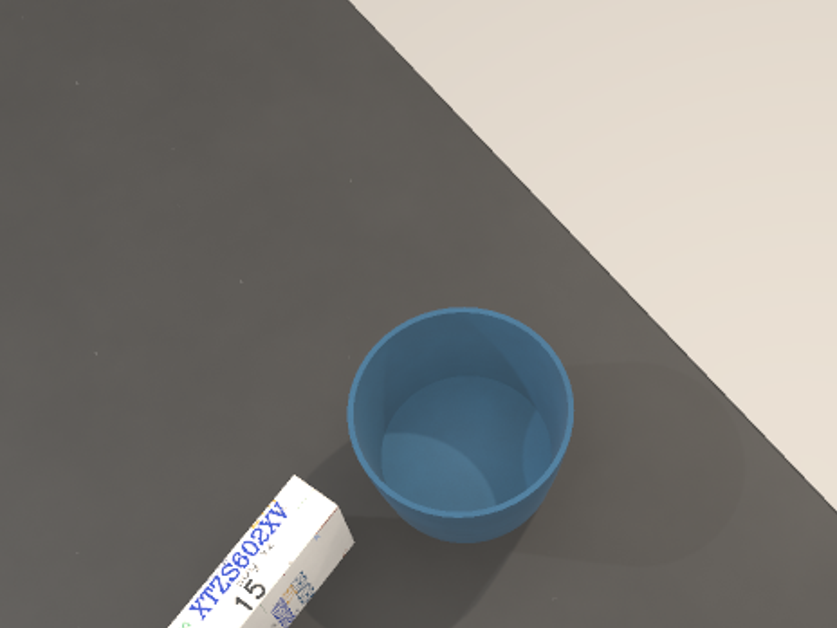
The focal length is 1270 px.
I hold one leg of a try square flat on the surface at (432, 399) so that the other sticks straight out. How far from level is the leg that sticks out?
90°.
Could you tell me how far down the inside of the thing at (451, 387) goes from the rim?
58 mm.
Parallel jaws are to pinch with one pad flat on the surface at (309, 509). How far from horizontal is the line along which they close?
90°.
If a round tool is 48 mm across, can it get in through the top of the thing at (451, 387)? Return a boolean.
True
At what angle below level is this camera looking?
63°.
